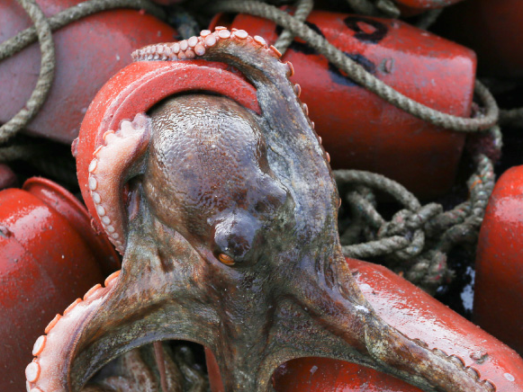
Is the distance from the camera to the red octopus trap pot at pixel (x=377, y=117) smaller than the distance from the camera to point (x=103, y=326)? True or false? Answer: false
What depth would a depth sensor at the camera report for point (x=362, y=313)? Tell me briefly. Answer: It's about 608 mm away.
ok so point (x=4, y=22) and point (x=200, y=96), which one is further away from the camera in this shot
Tell me briefly. Answer: Point (x=4, y=22) sits farther back.
What is the direct line distance between point (x=200, y=96) and the red octopus trap pot at pixel (x=377, y=117)? Tell me briefly. Answer: That's roughly 230 mm.
Q: distance between point (x=362, y=313) and point (x=103, y=326)? Tell me briefly. Answer: Around 177 mm, point to point.
